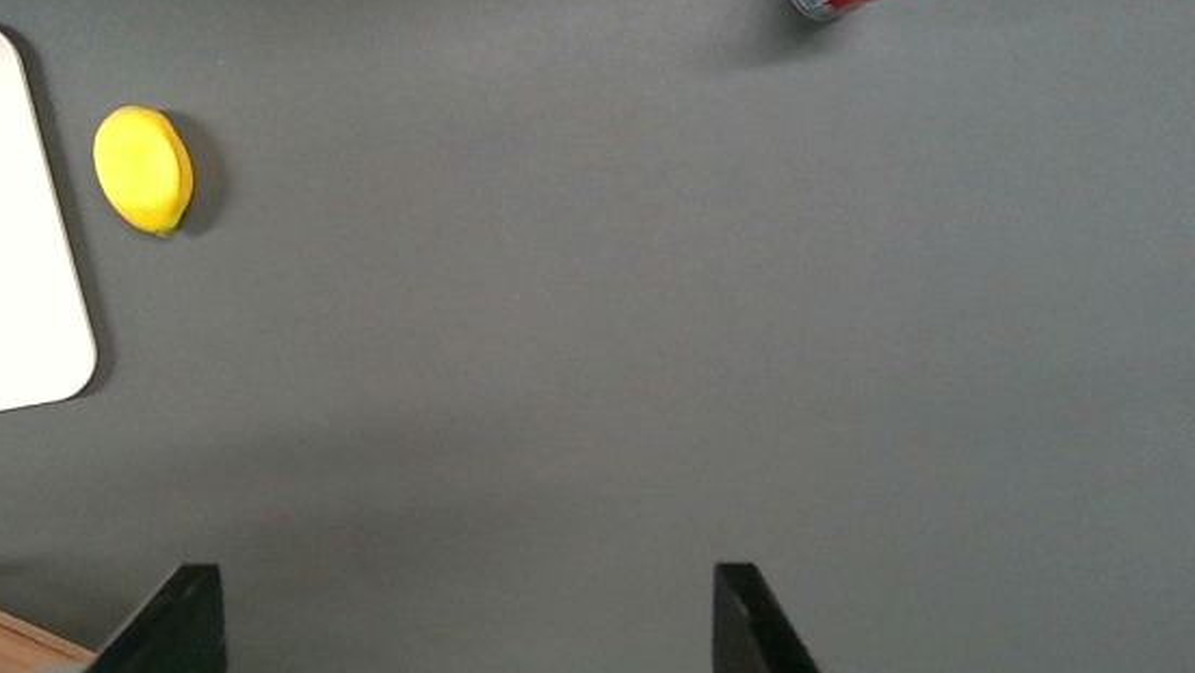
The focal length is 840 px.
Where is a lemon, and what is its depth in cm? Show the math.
Pixel: (143, 167)
Edges: (114, 110), (174, 228)
Size in the image = sqrt((174 - 114)^2 + (228 - 110)^2) = 132 px
Physical size ≈ 8.5 cm
Depth = focal length * physical size / size in the image = 840 * 8.5 / 132 = 54.1 cm
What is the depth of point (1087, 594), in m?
0.66
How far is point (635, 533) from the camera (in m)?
0.64
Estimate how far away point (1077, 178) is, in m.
0.60
